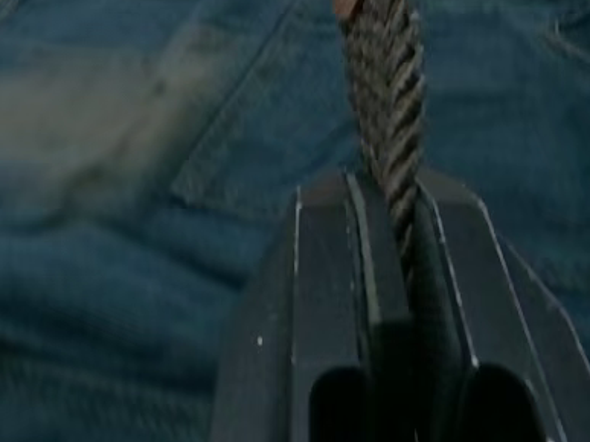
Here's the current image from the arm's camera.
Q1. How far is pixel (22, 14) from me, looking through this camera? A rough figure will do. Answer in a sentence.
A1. Along the camera's viewing axis, pixel (22, 14) is 40 centimetres out.

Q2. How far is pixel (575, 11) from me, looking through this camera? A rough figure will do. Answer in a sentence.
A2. Along the camera's viewing axis, pixel (575, 11) is 28 centimetres out.

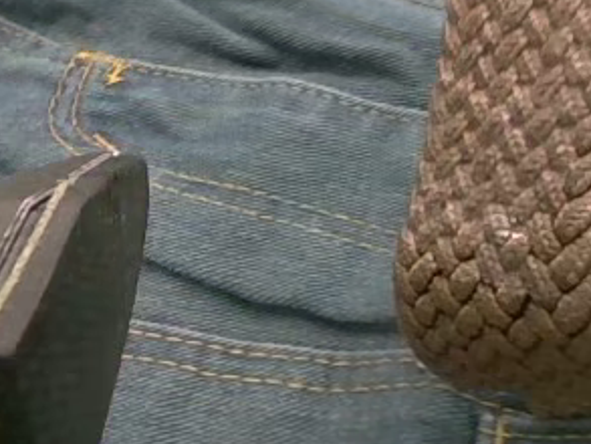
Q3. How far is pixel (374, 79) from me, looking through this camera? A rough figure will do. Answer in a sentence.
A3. Along the camera's viewing axis, pixel (374, 79) is 23 centimetres out.

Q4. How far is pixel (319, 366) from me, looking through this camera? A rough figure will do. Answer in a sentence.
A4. Along the camera's viewing axis, pixel (319, 366) is 18 centimetres out.

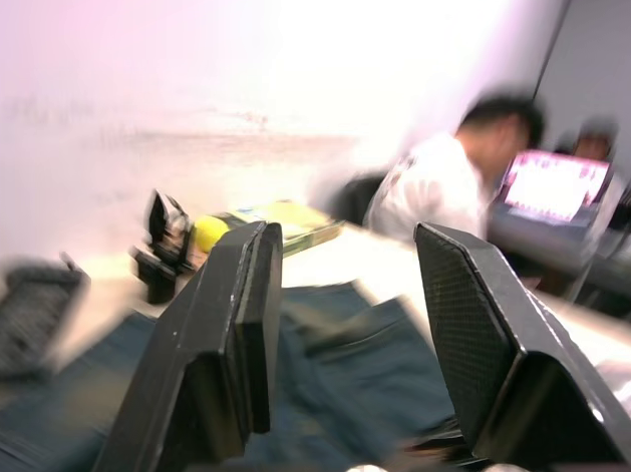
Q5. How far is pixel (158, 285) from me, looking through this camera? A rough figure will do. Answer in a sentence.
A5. Along the camera's viewing axis, pixel (158, 285) is 52 centimetres out.

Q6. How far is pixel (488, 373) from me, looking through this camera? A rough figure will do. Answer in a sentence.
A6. Along the camera's viewing axis, pixel (488, 373) is 6 centimetres out.

